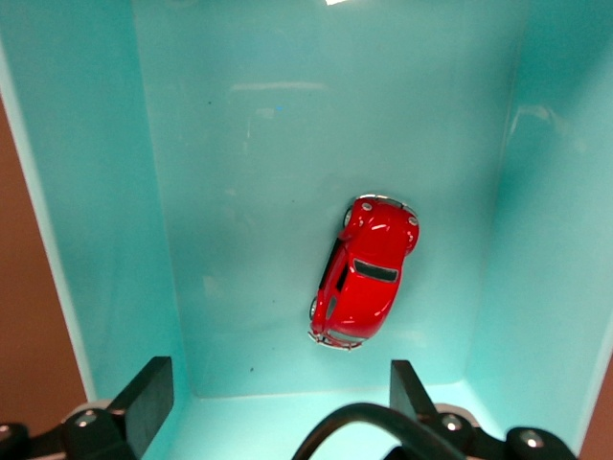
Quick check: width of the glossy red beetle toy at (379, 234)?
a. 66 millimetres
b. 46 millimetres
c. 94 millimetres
b.

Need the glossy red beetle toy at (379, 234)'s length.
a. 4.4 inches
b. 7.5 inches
a.

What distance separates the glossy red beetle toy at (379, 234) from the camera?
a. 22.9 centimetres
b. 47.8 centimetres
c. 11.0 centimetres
a.

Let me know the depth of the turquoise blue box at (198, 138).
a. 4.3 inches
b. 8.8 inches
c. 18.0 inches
b.

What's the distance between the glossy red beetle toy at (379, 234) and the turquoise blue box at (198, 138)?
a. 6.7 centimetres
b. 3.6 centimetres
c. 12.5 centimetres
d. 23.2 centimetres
c.

